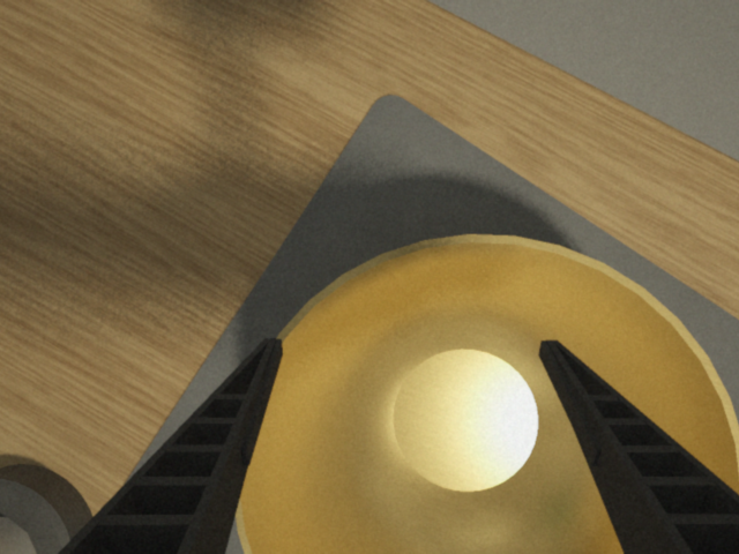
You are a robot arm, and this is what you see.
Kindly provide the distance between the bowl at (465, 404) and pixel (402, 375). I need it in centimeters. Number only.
3.7
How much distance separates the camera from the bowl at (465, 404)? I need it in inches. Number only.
10.3
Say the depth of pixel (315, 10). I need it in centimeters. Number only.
27.2
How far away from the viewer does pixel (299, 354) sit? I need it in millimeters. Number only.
216
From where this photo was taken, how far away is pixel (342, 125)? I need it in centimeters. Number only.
27.2
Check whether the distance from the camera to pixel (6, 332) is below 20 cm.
no
